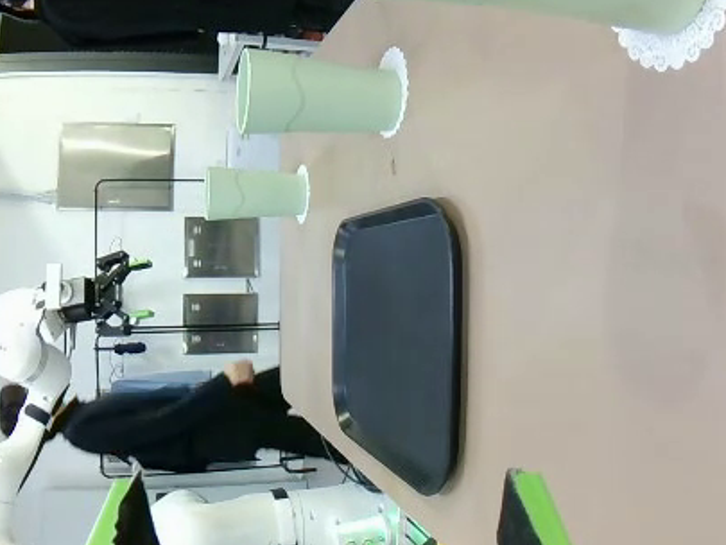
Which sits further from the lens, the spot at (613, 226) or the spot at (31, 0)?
The spot at (31, 0)

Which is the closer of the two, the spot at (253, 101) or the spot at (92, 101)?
The spot at (253, 101)

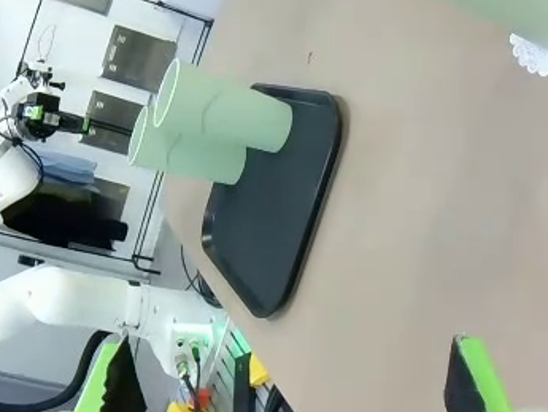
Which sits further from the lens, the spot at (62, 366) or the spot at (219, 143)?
The spot at (62, 366)

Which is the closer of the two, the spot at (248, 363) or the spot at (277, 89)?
The spot at (277, 89)

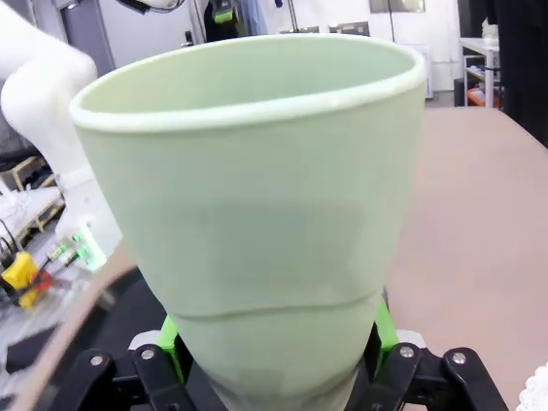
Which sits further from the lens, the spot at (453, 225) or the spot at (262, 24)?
The spot at (262, 24)

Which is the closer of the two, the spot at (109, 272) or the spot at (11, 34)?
The spot at (109, 272)

